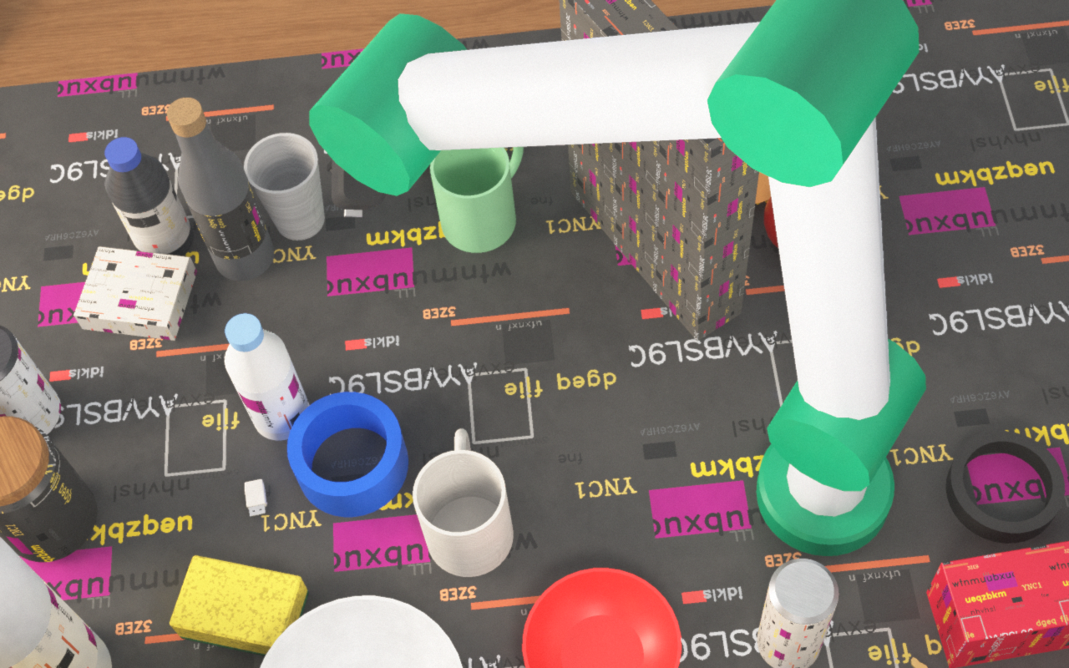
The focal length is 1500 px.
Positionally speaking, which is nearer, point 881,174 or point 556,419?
point 556,419

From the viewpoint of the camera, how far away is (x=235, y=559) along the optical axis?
1332 mm

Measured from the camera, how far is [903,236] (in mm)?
1457

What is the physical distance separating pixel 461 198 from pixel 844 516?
1.478 ft

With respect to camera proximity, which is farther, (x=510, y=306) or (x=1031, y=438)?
(x=510, y=306)

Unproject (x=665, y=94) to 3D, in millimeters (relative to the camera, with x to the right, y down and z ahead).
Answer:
(79, -145, 910)

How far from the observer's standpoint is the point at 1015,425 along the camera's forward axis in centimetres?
135.3

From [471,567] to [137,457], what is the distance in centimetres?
33.8

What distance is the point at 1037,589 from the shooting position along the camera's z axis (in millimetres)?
1203

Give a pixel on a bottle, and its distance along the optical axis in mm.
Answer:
(220,196), 1354 mm

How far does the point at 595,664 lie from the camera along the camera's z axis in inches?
49.74

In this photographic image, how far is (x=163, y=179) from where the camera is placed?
140.9 centimetres

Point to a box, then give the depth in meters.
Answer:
[135,293], 1.441 meters

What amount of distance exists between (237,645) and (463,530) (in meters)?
0.216

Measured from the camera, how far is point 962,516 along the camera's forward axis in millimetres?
1301

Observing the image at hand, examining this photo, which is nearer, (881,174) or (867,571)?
(867,571)

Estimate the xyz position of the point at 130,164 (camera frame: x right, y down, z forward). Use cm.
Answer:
(-36.9, -15.5, 137.3)

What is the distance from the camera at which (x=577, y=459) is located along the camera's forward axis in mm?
1361

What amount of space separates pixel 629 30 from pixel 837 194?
0.350 metres
